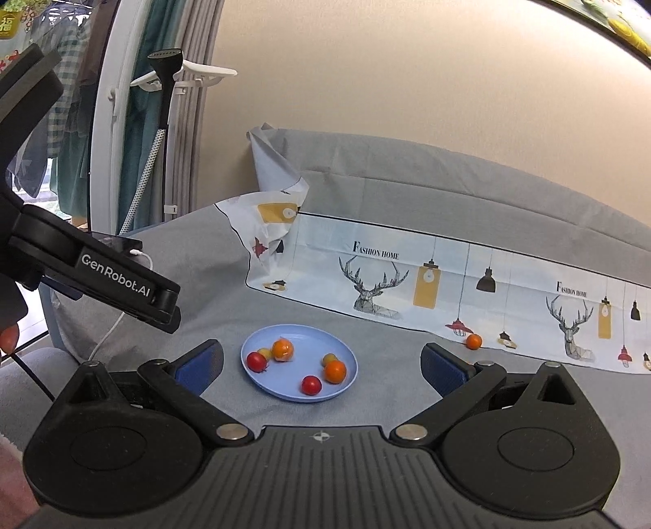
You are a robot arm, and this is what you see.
From the light blue plate near (346, 385), how far is the garment steamer pole near (163, 122) in cm? Digits only.
88.0
Which sits in front relative to the camera, the lone orange fruit near (472, 342) or the light blue plate near (346, 385)?
light blue plate
Which is farther away in this picture, the surface at (510, 314) or the surface at (311, 403)?
surface at (510, 314)
What's the camera's distance to the garment steamer pole near (163, 122) in cm? Digits only.
76.0
Work out whether the surface at (192, 492) or the surface at (279, 303) is the more distant one.
surface at (279, 303)
Please compute the straight-line distance between the surface at (192, 492) and the lone orange fruit near (472, 342). (Unit: cm) Digits only.
68.7
Determine the distance from the surface at (520, 294) to the surface at (510, 314). (Unit: cm) Digits only.
6.2
